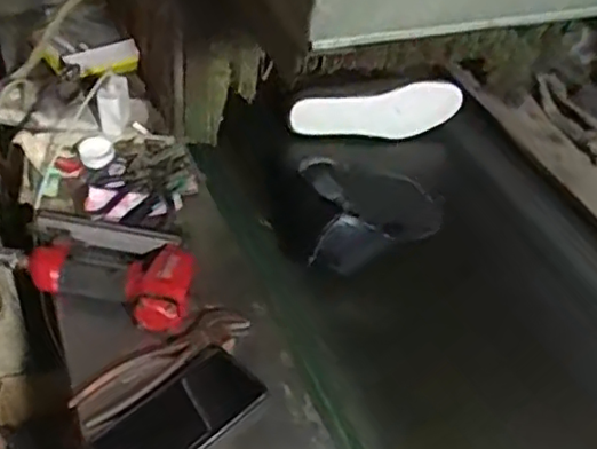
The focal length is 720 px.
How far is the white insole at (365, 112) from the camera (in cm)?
107.5
